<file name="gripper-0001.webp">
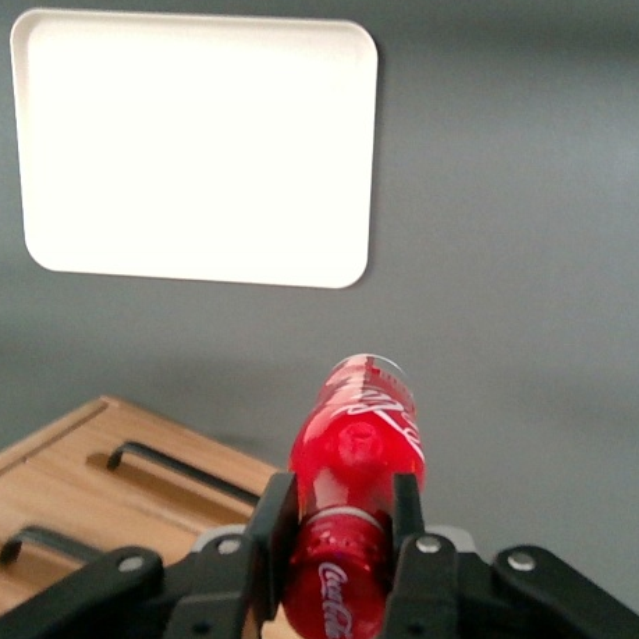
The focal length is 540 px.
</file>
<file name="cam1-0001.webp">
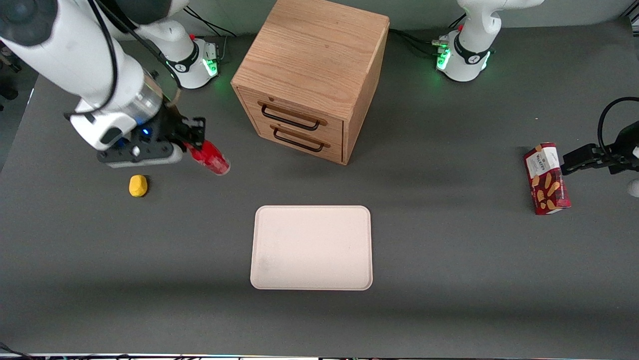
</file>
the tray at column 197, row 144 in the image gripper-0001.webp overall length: 38.3 cm
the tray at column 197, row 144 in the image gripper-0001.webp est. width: 27.2 cm
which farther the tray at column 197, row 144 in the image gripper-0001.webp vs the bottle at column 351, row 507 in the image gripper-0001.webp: the tray
